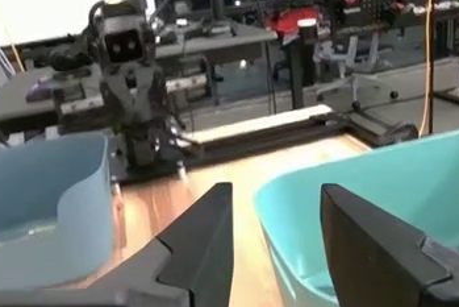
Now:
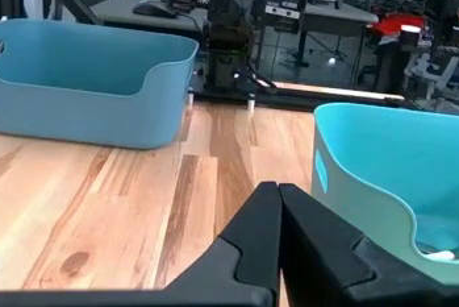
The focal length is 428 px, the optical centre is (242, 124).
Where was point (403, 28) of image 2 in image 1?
[299, 24]
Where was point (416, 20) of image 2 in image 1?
[309, 12]
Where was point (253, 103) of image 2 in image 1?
[183, 171]
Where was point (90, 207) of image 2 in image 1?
out of view
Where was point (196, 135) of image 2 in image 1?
[135, 232]
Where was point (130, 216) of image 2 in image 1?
out of view
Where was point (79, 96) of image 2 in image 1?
out of view
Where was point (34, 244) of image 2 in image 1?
out of view
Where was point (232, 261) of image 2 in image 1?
on the gripper
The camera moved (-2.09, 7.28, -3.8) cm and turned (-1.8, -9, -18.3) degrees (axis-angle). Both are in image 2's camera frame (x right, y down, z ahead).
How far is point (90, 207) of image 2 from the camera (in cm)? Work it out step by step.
Match in image 1: out of view, so can't triangulate
Estimated depth ≈ 41.8 cm
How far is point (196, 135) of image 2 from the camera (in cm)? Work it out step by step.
Match in image 1: (135, 232)
Lens distortion: small
With the camera's turn undone = (135, 232) rotated by (1.8, 9, 18.3) degrees = (179, 188)
Shift in y = 188 − 135 = 53 px
Pixels from centre = 188 − 124 = 64 px
Depth = (focal length × move down − pixels from centre × move ahead) ÷ shift = (428 × 7.28 − 64 × (-3.8)) ÷ 53 = (3115.84 − (-243.2)) ÷ 53 = 3359.04 ÷ 53 = 63.4 cm
